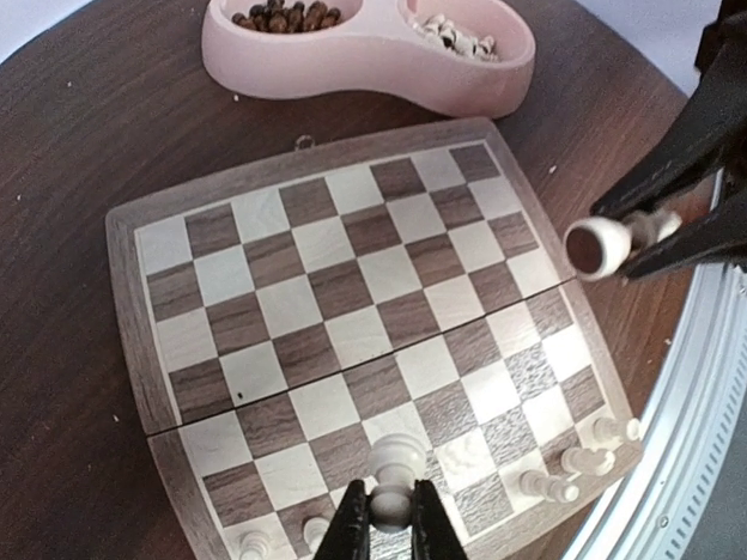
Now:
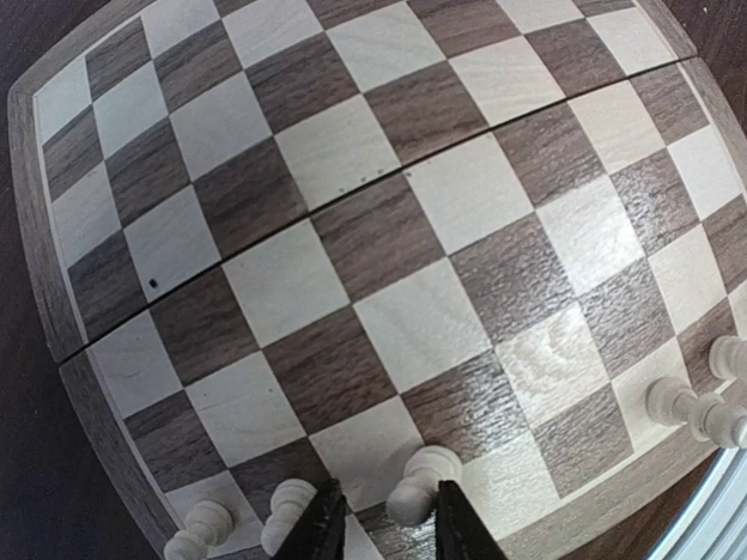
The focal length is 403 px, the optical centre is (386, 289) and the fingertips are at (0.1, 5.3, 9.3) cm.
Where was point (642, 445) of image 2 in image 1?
[519, 508]
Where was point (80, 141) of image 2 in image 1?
[183, 286]
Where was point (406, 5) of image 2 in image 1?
[404, 247]
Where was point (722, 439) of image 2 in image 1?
[558, 497]
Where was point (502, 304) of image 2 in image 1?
[439, 427]
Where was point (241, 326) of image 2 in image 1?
[296, 427]
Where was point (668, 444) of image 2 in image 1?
[537, 508]
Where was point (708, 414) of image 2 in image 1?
[550, 486]
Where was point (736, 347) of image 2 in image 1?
[576, 453]
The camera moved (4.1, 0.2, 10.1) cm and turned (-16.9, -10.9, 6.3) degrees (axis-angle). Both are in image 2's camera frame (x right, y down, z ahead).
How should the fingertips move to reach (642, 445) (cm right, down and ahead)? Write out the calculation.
In image 1: (519, 508)
Lens distortion: too large to triangulate
Depth: about 11.3 cm
Right of the camera: about 8.8 cm
Down from the camera: about 5.4 cm
From the fingertips = (right, down, depth) - fingertips = (8.8, 5.4, 11.3) - (0.1, 5.3, 9.3) = (8.7, 0.1, 2.0) cm
Would closing now pinch that exact spot? no
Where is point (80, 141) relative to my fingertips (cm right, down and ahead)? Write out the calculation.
In image 1: (183, 286)
Lens distortion: too large to triangulate
Depth: about 11.8 cm
Right of the camera: about -11.9 cm
Down from the camera: about -5.7 cm
From the fingertips = (right, down, depth) - fingertips = (-11.9, -5.7, 11.8) - (0.1, 5.3, 9.3) = (-12.0, -11.0, 2.5) cm
Would closing now pinch that exact spot? no
